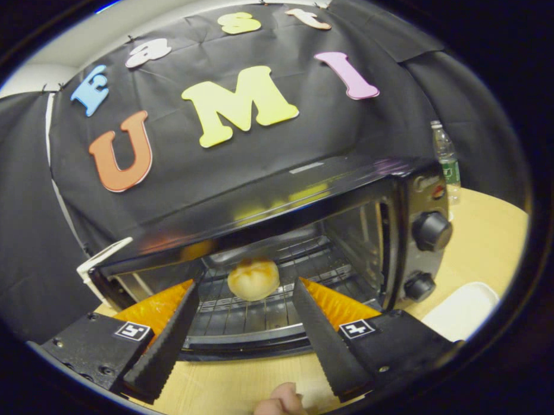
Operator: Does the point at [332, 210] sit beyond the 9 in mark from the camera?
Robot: Nope
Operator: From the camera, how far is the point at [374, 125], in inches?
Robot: Approx. 23.4 in
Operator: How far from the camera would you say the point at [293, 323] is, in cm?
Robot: Approx. 18.9 cm
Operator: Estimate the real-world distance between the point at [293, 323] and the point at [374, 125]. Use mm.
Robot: Approx. 743 mm
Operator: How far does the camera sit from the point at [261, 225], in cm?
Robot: Approx. 11.2 cm
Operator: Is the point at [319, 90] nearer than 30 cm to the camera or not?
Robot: Nope
